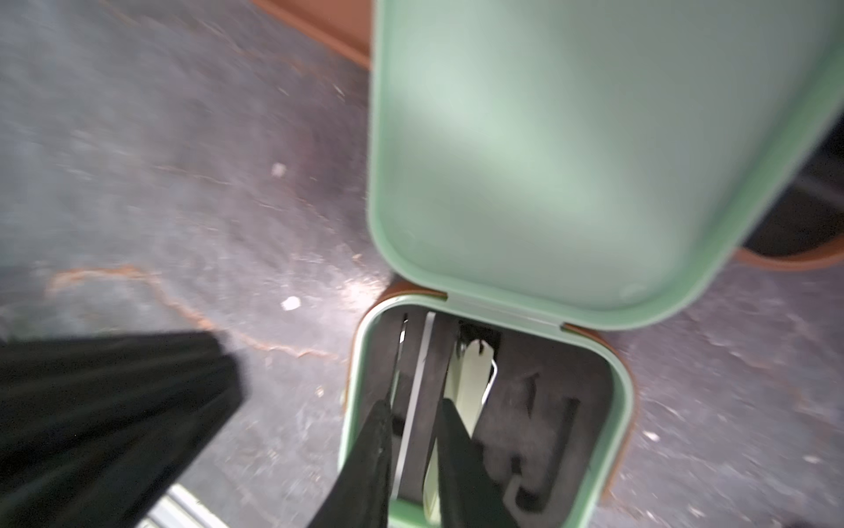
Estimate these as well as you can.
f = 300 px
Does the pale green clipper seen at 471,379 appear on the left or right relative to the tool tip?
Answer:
Hmm, right.
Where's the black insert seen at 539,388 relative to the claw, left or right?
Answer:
I'm going with right.
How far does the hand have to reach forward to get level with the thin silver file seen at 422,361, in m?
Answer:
Approx. 0.039 meters.
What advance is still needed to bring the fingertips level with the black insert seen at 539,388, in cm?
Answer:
The black insert seen at 539,388: 2.9 centimeters.
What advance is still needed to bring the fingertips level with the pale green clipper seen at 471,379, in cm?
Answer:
2.8 centimeters from the fingertips.
